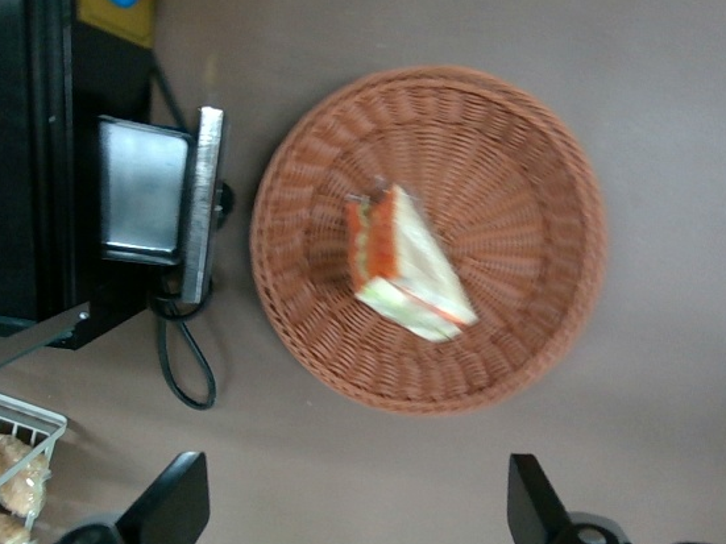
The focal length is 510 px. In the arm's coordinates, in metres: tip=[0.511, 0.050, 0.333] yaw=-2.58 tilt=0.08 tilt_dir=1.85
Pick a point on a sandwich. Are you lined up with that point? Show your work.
Sandwich: pixel (402, 265)
Where the gripper would land: (387, 300)
Offset right in the picture: about 0.011 m
Offset up in the picture: about 0.026 m
Picture right, in the arm's axes = (cos(yaw), sin(yaw)) = (cos(-2.58), sin(-2.58)) = (-0.846, -0.533)
Picture up, in the arm's axes = (-sin(yaw), cos(yaw)) = (0.533, -0.846)
Move = offset right * picture right + offset up * picture up = 0.011 * (-0.846, -0.533) + 0.026 * (0.533, -0.846) = (0.005, -0.028) m
Goal = tip + move = (0.511, 0.050) + (0.005, -0.028) = (0.516, 0.022) m
Length of the move = sqrt(0.005^2 + (-0.028)^2) = 0.028 m
Lined up (within 0.02 m)? 0.028 >= 0.02, so no
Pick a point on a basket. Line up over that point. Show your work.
Basket: pixel (529, 237)
Where the gripper would land: (387, 300)
Offset right in the picture: about 0.123 m
Offset up in the picture: about 0.031 m
Picture right, in the arm's axes = (cos(yaw), sin(yaw)) = (cos(-2.58), sin(-2.58)) = (-0.846, -0.533)
Picture up, in the arm's axes = (-sin(yaw), cos(yaw)) = (0.533, -0.846)
Move = offset right * picture right + offset up * picture up = 0.123 * (-0.846, -0.533) + 0.031 * (0.533, -0.846) = (-0.088, -0.092) m
Goal = tip + move = (0.511, 0.050) + (-0.088, -0.092) = (0.423, -0.042) m
Length of the move = sqrt((-0.088)^2 + (-0.092)^2) = 0.127 m
Lined up before the move (within 0.02 m)? 0.127 >= 0.02, so no
